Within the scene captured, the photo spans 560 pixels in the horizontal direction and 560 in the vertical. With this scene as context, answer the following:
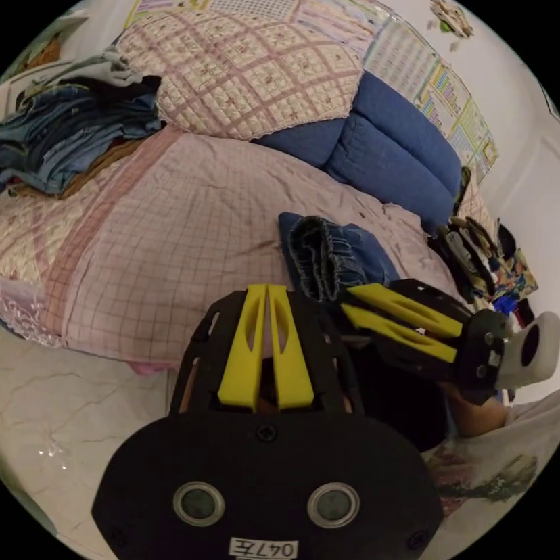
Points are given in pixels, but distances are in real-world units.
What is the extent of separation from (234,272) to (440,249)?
2320 mm

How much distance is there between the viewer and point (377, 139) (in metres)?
1.36

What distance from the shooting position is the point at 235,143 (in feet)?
3.76

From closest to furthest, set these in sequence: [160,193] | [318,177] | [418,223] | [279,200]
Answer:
[160,193] → [279,200] → [318,177] → [418,223]

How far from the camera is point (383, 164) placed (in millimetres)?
1485

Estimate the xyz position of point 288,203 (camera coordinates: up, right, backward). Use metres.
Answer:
(0.375, 0.044, -0.902)

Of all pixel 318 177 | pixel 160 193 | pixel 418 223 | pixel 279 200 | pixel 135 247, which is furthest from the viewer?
pixel 418 223

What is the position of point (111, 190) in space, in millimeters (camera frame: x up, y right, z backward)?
(370, -665, -532)

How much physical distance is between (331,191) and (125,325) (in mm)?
1408

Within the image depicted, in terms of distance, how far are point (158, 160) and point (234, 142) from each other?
24.49 inches

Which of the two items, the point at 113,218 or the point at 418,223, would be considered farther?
the point at 418,223

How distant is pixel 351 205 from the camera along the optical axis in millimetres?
1288

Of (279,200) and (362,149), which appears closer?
(279,200)

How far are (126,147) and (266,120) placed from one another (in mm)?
949

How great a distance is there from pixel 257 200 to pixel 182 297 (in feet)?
1.85

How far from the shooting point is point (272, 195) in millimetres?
895

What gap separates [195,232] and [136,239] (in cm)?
19.0

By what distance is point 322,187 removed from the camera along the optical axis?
1263 mm

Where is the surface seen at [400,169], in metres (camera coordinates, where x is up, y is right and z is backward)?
(1.126, 1.230, -1.536)

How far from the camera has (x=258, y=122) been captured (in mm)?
1099

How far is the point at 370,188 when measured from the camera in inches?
64.49

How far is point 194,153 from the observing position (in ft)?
2.93

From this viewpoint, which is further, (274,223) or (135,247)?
(274,223)
